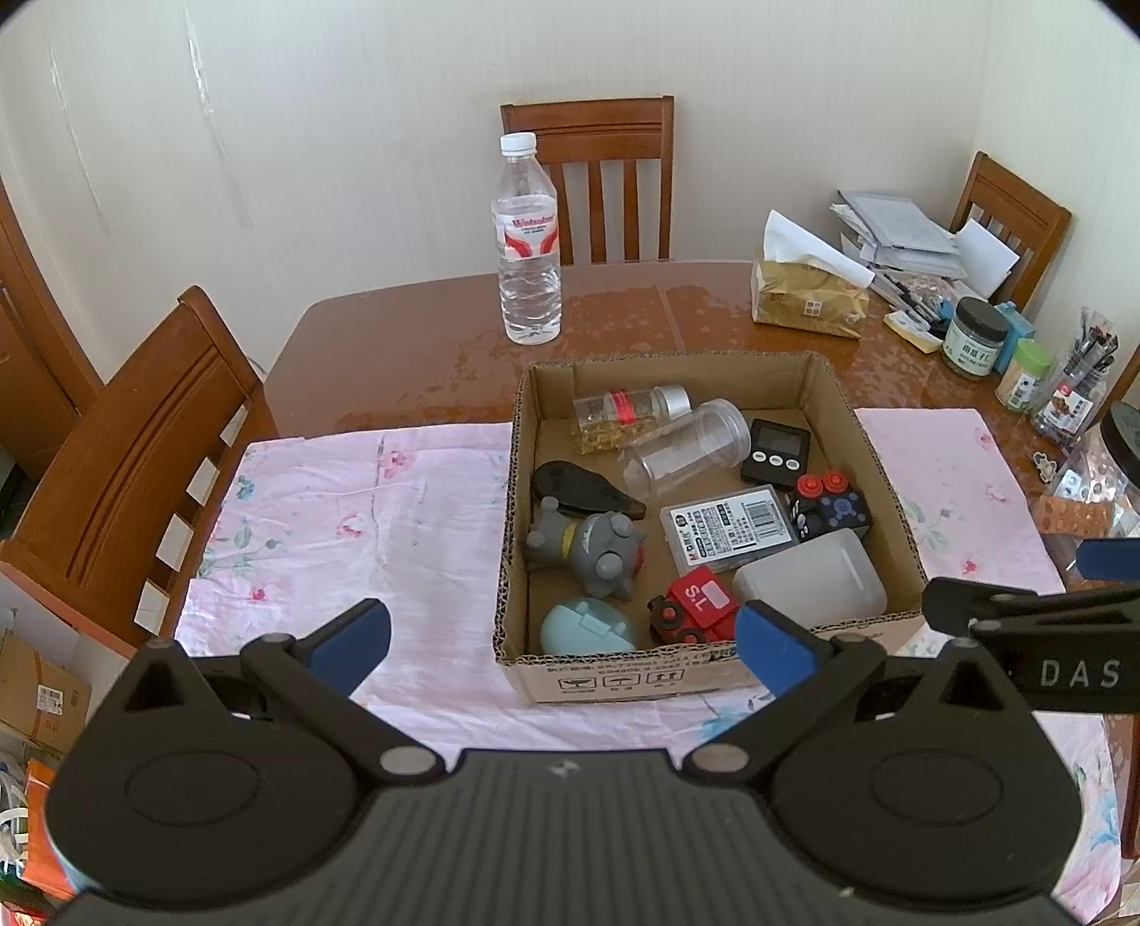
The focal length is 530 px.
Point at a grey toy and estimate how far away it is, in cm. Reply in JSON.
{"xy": [599, 548], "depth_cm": 31.5}
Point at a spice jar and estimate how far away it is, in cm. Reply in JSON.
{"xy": [975, 335], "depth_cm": 44.3}
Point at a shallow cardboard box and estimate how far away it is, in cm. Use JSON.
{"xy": [797, 390], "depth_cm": 43.1}
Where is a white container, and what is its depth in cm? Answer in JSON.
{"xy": [825, 580], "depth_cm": 28.8}
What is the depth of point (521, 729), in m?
0.298
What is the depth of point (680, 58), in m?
0.888
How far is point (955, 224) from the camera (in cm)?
104.9
